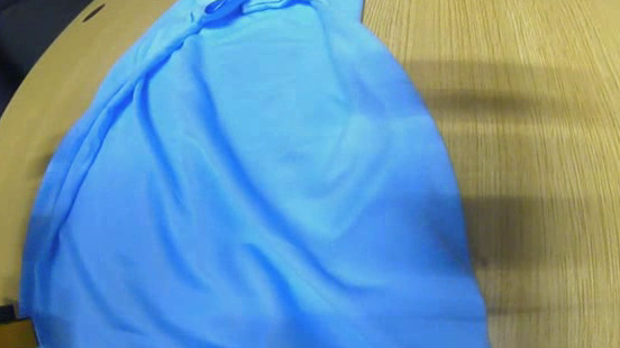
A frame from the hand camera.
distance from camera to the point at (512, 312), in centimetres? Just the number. 12.1
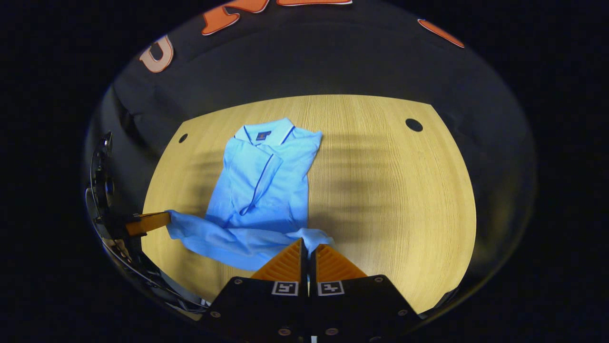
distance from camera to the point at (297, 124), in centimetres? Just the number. 39.0
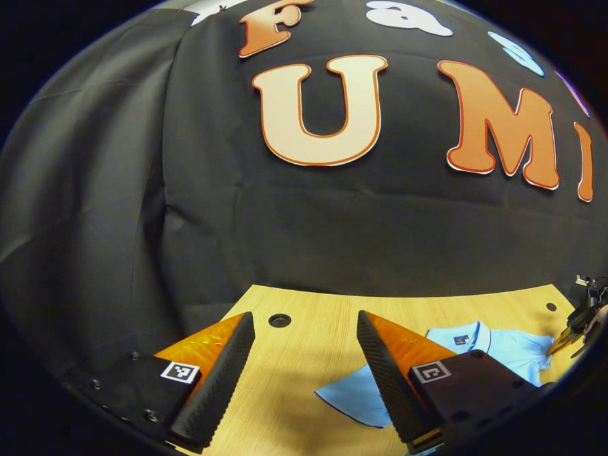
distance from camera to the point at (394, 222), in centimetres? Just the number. 45.9
